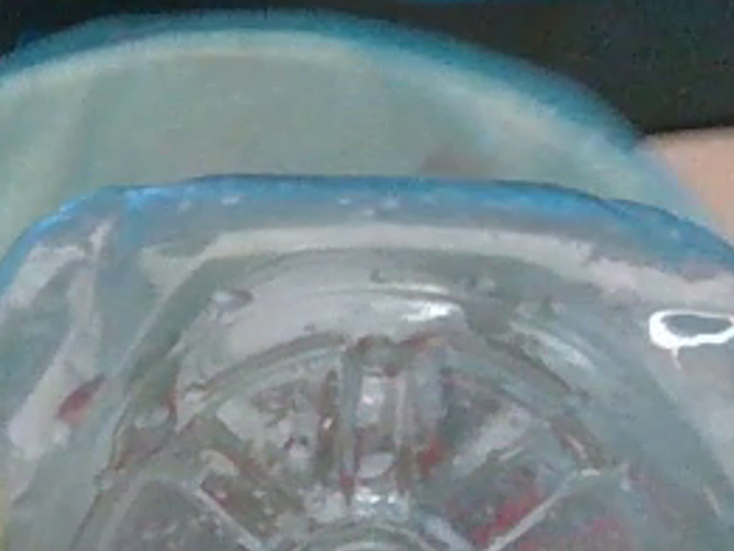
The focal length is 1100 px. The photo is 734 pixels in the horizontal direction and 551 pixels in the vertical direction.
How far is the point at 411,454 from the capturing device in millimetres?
72

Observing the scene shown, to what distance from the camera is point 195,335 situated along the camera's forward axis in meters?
0.073

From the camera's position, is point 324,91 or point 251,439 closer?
point 251,439

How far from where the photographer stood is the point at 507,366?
73 millimetres

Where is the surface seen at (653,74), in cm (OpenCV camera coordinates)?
(16.4, -11.5, 61.9)

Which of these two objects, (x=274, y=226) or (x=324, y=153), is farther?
(x=324, y=153)

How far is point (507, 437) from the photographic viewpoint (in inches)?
2.86

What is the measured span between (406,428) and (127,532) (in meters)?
0.019

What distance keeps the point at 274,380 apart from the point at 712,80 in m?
0.614

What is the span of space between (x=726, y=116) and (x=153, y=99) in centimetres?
47.2

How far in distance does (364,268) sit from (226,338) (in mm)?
10

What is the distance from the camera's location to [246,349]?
2.87 inches

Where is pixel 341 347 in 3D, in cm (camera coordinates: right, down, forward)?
(-0.2, 0.5, 7.3)

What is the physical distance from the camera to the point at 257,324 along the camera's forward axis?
0.240 ft

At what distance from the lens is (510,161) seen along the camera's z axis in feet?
0.995

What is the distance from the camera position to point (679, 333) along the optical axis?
7.4 centimetres

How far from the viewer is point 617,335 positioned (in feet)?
0.242

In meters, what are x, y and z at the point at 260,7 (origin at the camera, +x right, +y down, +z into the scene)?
(-0.051, -0.127, 0.508)

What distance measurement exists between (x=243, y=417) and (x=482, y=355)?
0.016 meters

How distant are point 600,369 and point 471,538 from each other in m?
0.014

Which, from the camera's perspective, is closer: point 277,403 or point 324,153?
point 277,403
